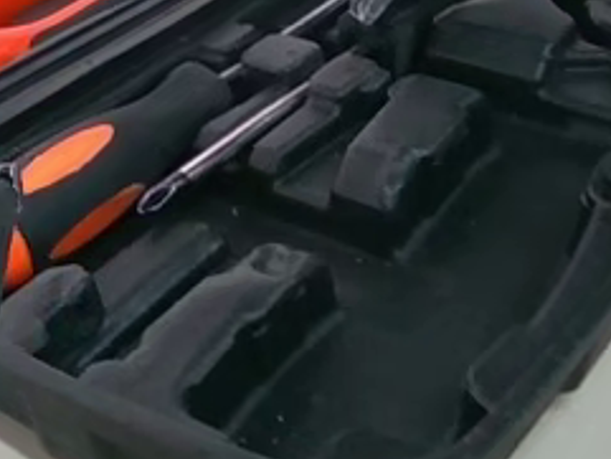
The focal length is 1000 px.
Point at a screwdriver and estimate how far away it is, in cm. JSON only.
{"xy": [82, 178], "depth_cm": 21.7}
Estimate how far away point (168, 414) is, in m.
0.158
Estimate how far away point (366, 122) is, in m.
0.248
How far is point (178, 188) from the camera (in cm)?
22.6
